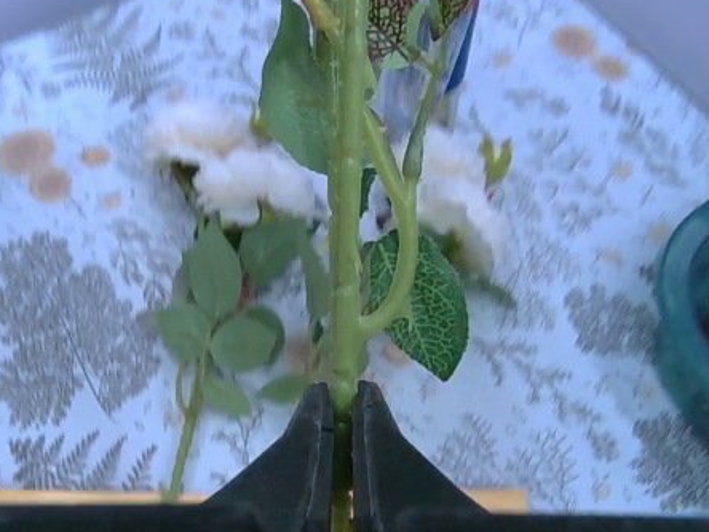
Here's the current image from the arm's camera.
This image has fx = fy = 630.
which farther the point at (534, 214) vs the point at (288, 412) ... point at (534, 214)
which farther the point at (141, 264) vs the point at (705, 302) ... point at (141, 264)
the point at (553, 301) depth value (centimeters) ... 42
